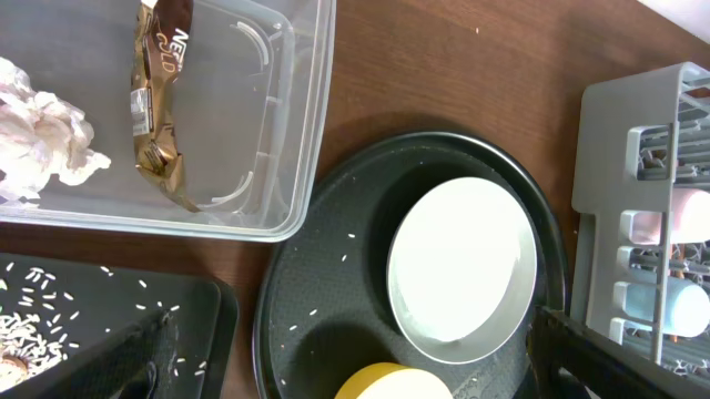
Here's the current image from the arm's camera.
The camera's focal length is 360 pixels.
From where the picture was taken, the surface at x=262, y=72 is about 29.9 centimeters away.
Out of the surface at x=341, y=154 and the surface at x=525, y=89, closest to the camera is the surface at x=341, y=154.
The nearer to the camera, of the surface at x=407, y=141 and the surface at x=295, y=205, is the surface at x=295, y=205.
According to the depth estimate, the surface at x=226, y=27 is 28.8 centimeters from the camera.
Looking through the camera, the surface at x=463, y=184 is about 36.5 centimeters away.
